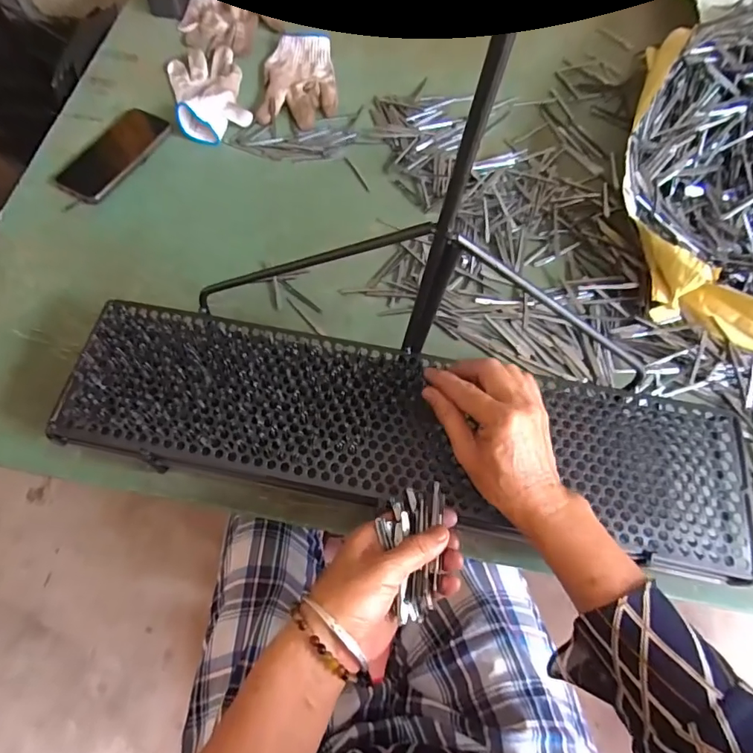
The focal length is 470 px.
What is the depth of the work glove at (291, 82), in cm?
68.7
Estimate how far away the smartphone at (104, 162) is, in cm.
63.1
